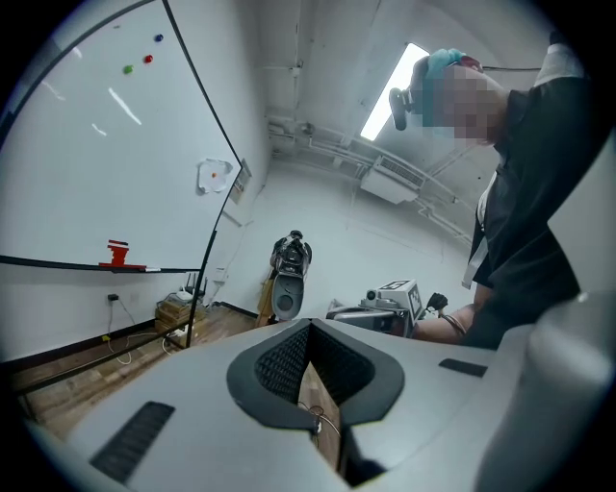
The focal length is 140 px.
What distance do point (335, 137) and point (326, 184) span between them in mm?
838

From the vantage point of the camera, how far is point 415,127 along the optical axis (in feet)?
4.297

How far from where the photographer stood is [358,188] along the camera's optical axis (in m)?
2.637

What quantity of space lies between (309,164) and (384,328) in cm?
298.0

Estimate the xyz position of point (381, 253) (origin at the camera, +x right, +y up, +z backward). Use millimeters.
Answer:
(1339, -127, -2478)

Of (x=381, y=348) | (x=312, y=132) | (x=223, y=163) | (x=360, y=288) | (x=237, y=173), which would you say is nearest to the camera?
(x=381, y=348)

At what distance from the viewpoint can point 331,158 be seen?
2.378 m

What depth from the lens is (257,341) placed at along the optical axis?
73 mm

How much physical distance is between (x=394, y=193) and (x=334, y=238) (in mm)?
1397

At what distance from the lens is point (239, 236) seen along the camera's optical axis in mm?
2340

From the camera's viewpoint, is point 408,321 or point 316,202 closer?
point 408,321

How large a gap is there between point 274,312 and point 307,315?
2.876 feet

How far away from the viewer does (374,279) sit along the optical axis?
7.858ft

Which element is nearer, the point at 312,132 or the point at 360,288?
the point at 312,132

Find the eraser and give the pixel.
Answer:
(117, 254)

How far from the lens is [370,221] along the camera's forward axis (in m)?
2.556

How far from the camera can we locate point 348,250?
8.021ft

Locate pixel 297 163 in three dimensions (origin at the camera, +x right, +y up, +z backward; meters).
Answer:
(-0.200, 1.627, -2.625)
